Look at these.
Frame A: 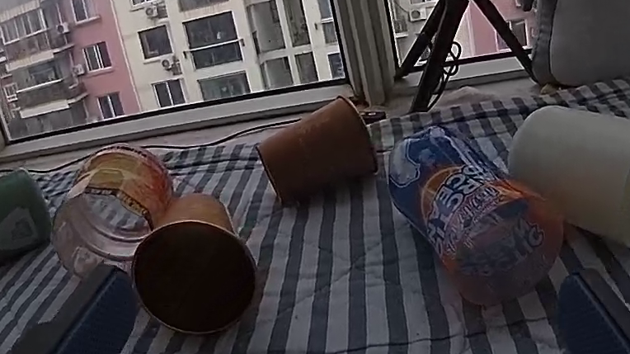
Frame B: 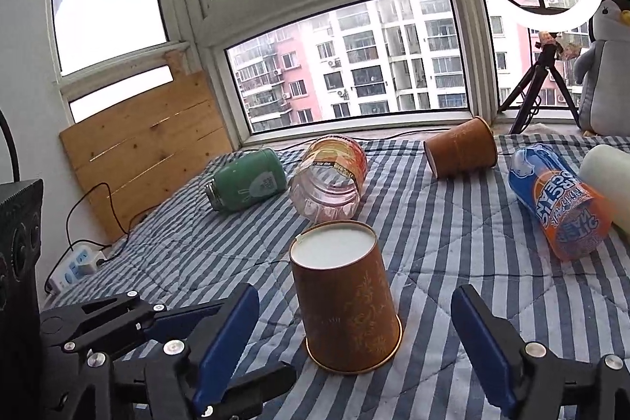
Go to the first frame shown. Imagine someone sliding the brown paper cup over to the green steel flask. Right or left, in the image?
Left

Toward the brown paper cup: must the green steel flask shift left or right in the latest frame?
Right

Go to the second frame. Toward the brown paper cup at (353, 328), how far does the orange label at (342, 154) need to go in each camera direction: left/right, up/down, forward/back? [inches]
0.5 inches right; 5.4 inches down; 7.3 inches back

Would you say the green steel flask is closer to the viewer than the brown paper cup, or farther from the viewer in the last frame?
Farther

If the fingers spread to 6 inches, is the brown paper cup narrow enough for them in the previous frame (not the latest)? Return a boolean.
True

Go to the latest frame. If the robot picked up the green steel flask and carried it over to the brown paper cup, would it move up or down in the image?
Down

